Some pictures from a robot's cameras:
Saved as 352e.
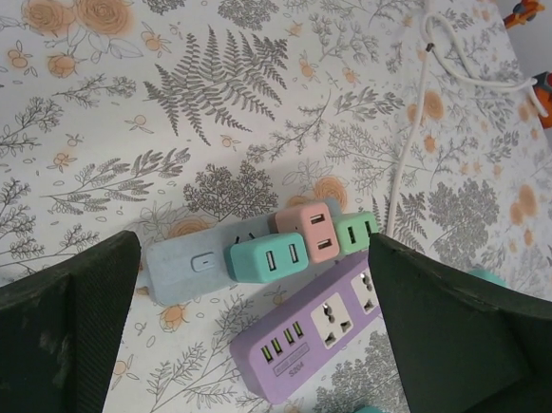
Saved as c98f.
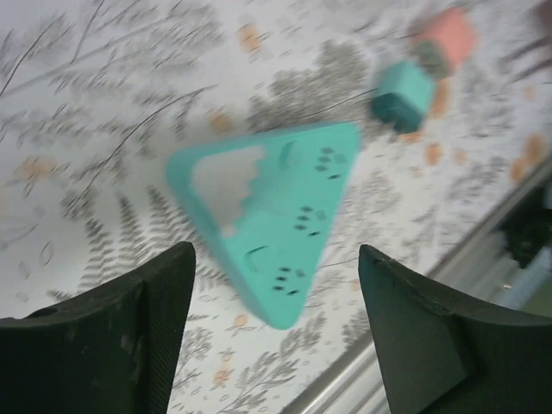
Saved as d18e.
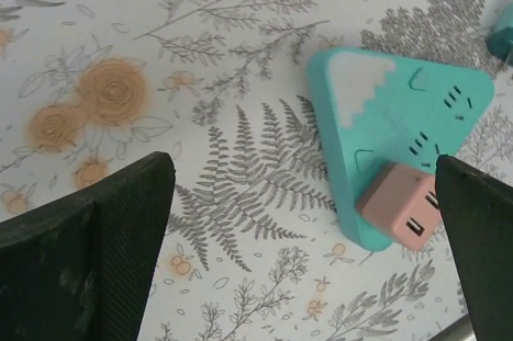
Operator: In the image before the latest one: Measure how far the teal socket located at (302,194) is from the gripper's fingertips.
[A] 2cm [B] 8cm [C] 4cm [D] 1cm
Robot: B
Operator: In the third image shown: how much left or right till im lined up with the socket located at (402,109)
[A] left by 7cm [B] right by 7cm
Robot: B
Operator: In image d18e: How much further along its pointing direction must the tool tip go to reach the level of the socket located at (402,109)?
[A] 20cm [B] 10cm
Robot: B
